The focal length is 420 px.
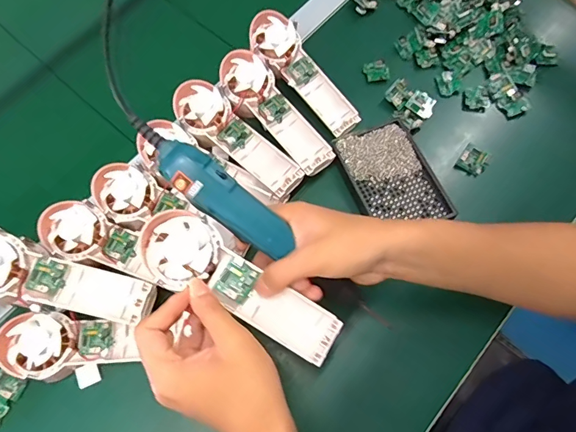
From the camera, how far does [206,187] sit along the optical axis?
13.30 inches

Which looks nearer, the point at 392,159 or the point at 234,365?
the point at 234,365

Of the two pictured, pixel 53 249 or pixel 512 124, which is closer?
pixel 53 249

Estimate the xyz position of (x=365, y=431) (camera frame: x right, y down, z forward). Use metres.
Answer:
(0.075, 0.210, 0.412)

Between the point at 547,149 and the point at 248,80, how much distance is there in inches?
14.70

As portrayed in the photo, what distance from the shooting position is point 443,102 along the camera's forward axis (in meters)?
0.53

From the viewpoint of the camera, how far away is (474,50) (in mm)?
543

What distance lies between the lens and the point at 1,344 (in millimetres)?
395

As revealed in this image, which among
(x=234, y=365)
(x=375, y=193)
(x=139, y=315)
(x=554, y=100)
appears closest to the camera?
(x=234, y=365)

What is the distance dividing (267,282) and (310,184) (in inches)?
6.81

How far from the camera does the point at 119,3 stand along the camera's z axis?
60.6 cm

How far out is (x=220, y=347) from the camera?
0.31m

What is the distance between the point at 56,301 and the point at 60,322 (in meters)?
0.04

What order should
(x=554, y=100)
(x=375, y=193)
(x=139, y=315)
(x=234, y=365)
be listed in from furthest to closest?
1. (x=554, y=100)
2. (x=375, y=193)
3. (x=139, y=315)
4. (x=234, y=365)

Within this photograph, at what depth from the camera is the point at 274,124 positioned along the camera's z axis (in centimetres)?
50.1

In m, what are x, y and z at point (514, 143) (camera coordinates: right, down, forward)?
(0.279, -0.089, 0.522)

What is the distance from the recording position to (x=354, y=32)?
583 mm

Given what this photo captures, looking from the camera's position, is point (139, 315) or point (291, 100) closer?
point (139, 315)

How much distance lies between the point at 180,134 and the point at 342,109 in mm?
196

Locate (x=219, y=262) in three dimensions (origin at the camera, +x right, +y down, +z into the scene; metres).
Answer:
(-0.057, 0.039, 0.358)

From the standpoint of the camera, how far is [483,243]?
346mm

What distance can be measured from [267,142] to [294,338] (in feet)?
0.77

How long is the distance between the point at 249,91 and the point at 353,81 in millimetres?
140
